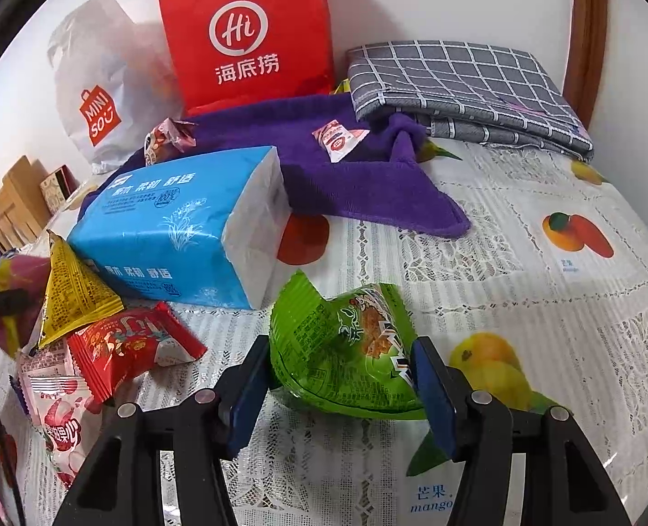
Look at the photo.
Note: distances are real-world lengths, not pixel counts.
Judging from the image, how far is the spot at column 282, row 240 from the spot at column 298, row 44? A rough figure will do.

28cm

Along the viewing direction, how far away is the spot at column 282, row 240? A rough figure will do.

19cm

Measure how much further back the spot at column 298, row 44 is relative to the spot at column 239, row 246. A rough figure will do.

15cm

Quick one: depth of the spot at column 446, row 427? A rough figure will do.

6cm

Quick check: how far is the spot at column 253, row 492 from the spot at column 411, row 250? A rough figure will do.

16cm

